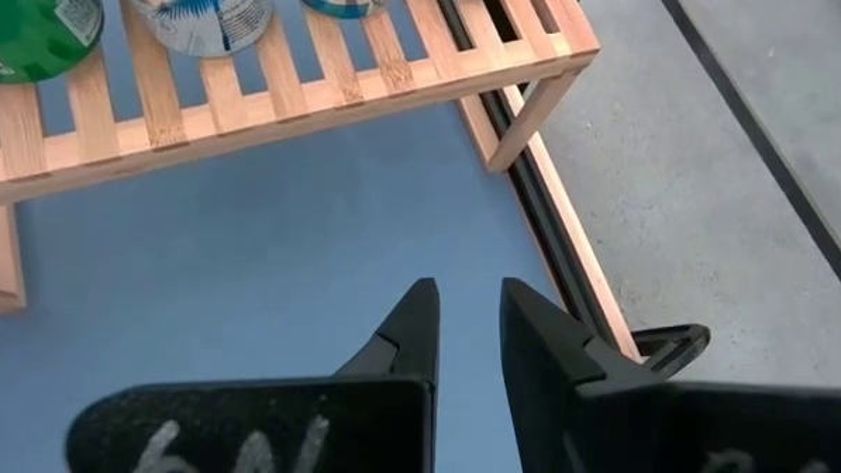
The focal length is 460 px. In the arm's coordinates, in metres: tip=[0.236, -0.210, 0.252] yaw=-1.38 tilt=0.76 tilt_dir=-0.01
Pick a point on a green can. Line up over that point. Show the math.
Green can: at (38, 7)
Spot straight below the gripper: (383, 370)
Offset right in the image: about -0.149 m
Offset up in the image: about 0.108 m
Image right, in the arm's axes = (cos(yaw), sin(yaw)) = (cos(-1.38), sin(-1.38)) = (0.190, -0.982)
Image up, in the arm's axes = (-sin(yaw), cos(yaw)) = (0.982, 0.190)
Move = offset right * image right + offset up * image up = -0.149 * (0.190, -0.982) + 0.108 * (0.982, 0.190) = (0.078, 0.167) m
Goal = tip + move = (0.236, -0.210) + (0.078, 0.167) = (0.314, -0.043) m
Length of the move = sqrt(0.078^2 + 0.167^2) = 0.184 m
Lined up to begin with (within 0.02 m)? 0.184 >= 0.02, so no
